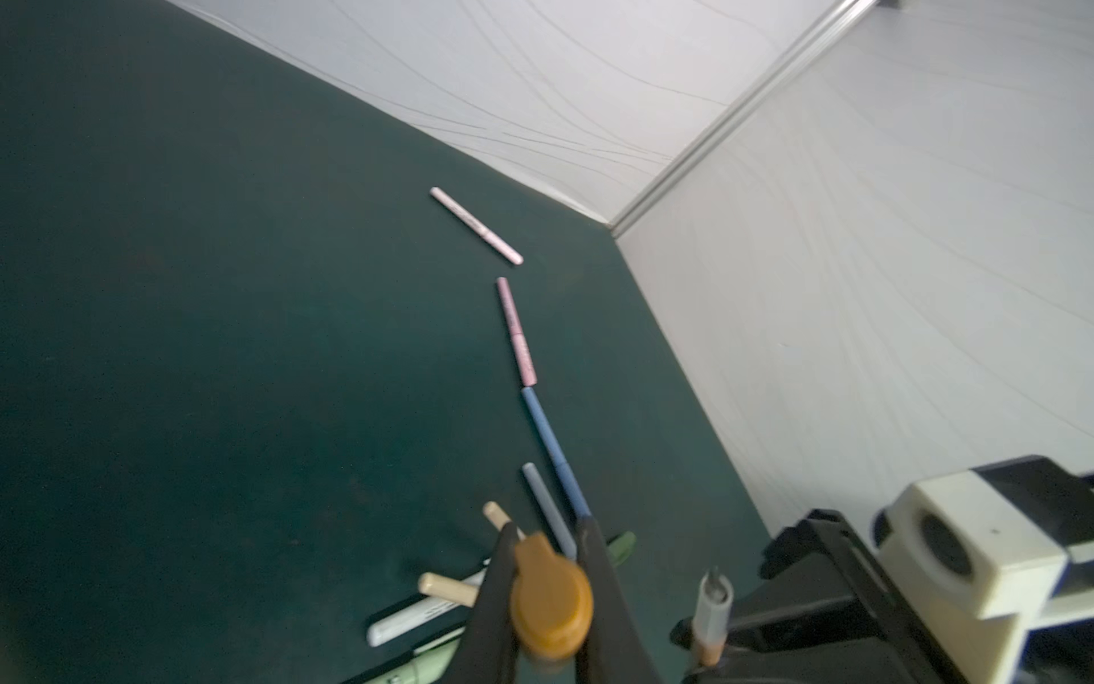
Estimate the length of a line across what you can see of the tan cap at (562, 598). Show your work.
True size ≈ 1.5 cm
Edge pixels: (510, 593), (592, 601)
Size in the image = sqrt((592 - 510)^2 + (601 - 593)^2) = 82 px
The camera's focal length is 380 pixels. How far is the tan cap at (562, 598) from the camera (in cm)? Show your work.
Depth = focal length * true size / size in the image = 380 * 1.5 / 82 = 7.0 cm
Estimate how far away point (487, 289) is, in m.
0.46
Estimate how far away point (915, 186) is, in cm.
56.8
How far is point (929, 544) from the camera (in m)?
0.14
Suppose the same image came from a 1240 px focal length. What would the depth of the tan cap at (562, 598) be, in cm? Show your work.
Depth = focal length * true size / size in the image = 1240 * 1.5 / 82 = 22.7 cm
